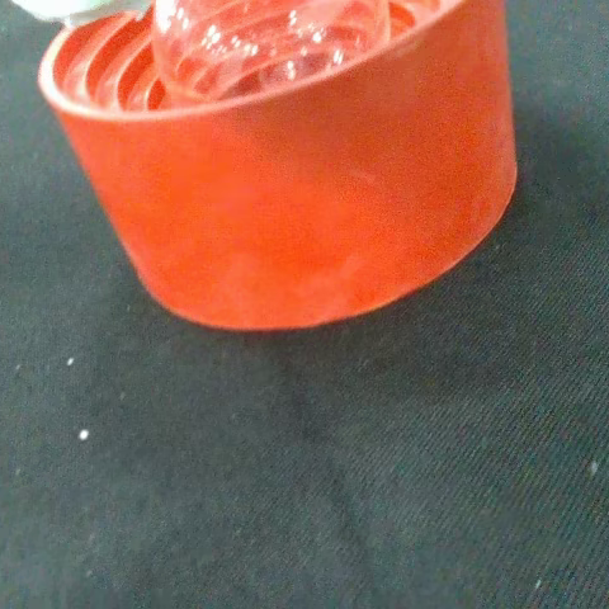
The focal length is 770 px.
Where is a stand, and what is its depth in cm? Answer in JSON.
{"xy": [302, 190], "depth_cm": 13.5}
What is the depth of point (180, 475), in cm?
13.6
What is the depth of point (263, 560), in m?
0.120
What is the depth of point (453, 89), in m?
0.136
